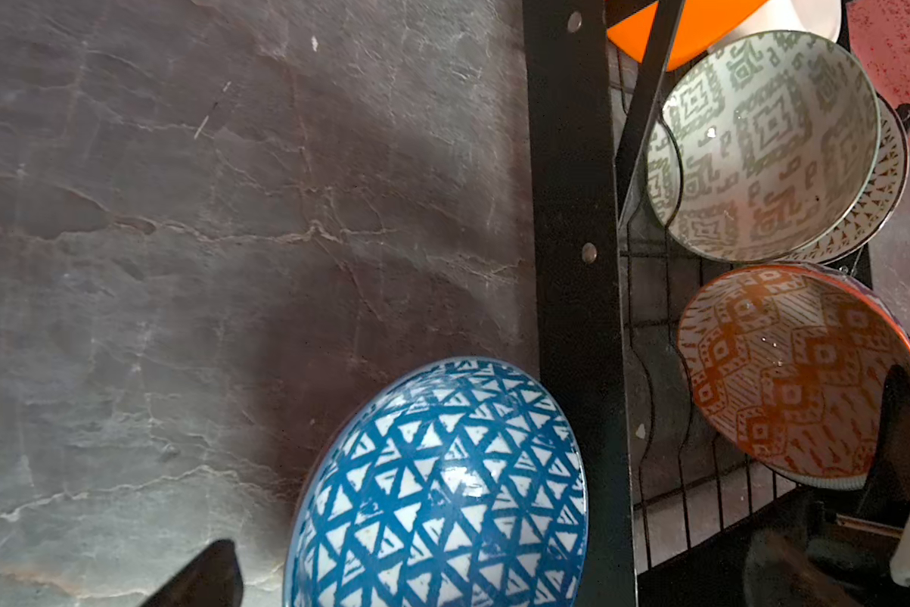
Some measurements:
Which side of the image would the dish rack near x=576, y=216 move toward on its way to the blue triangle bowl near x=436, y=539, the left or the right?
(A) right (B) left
B
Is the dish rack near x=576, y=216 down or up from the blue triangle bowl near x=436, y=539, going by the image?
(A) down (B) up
B
